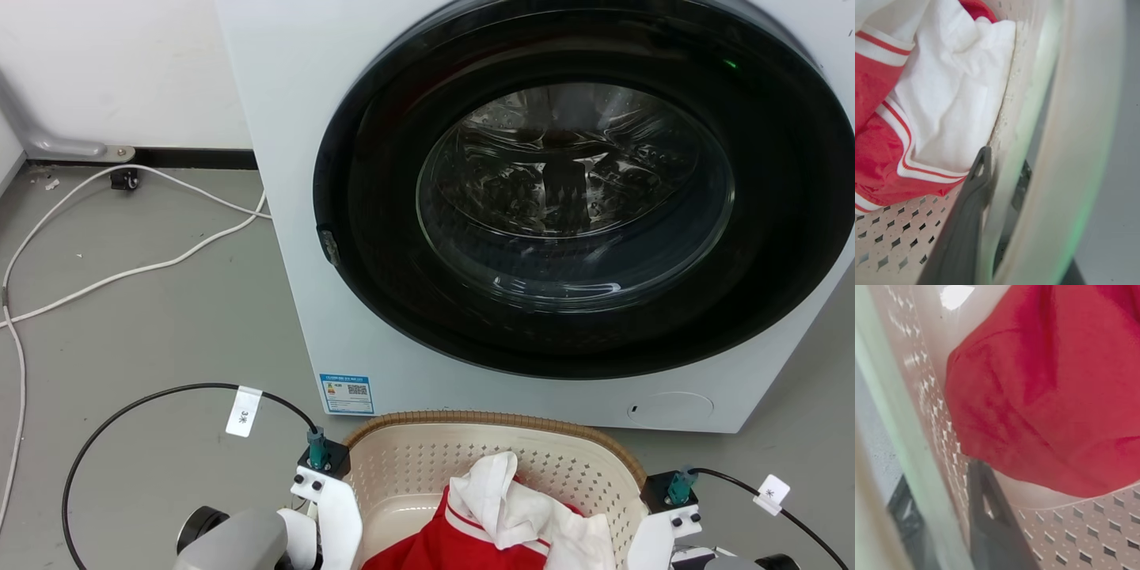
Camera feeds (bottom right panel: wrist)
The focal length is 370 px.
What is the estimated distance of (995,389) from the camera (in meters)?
0.223

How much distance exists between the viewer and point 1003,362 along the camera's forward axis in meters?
0.216

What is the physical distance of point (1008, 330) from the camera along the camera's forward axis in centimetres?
21.3

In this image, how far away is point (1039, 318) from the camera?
0.716 ft
